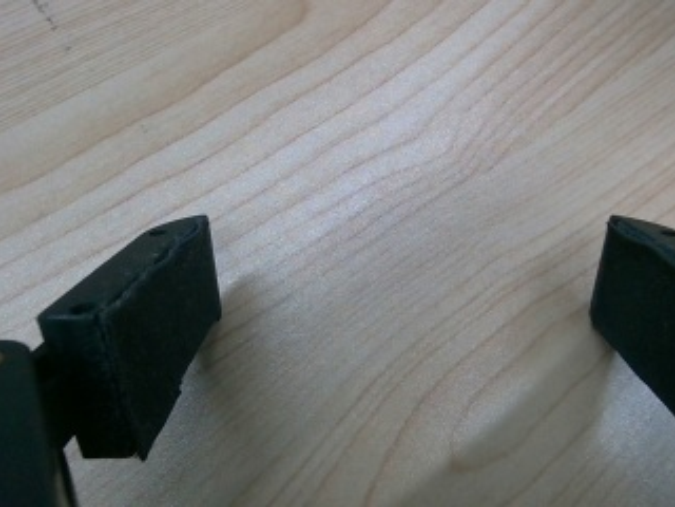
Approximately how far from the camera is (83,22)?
0.142 metres

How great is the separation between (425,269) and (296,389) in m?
0.038

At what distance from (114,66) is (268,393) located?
0.102 m

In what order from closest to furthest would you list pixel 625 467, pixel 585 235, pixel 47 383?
pixel 47 383
pixel 625 467
pixel 585 235

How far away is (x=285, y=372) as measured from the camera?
9.6 centimetres

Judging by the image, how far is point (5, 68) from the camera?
0.135 metres

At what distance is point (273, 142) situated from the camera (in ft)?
0.392

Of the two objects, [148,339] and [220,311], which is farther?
[220,311]

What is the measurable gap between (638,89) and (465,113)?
1.97 inches

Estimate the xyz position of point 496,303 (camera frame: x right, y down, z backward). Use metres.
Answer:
(0.035, 0.011, -0.098)

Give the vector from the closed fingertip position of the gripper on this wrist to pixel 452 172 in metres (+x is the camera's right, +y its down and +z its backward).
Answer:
(0.015, -0.016, -0.006)

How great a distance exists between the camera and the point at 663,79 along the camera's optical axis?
12.1 cm

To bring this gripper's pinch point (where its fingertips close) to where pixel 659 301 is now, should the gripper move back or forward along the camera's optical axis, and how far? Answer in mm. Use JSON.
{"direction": "back", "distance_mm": 36}

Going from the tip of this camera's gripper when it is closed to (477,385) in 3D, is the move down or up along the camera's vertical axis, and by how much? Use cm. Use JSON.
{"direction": "down", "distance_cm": 3.2}

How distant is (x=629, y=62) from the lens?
12.4cm

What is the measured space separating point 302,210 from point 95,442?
0.064 metres

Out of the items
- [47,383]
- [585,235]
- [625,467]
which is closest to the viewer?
[47,383]

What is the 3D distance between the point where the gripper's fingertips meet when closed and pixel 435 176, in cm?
1.9

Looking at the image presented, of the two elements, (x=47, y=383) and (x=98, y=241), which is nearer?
(x=47, y=383)

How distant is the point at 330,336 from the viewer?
9.8 centimetres

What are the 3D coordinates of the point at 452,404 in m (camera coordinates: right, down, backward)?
(0.023, 0.030, -0.091)

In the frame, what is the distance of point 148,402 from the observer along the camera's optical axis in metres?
0.068

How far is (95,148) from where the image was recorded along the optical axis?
0.122 meters

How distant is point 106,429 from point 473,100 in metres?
0.110

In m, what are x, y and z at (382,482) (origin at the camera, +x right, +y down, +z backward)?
(0.009, 0.043, -0.086)
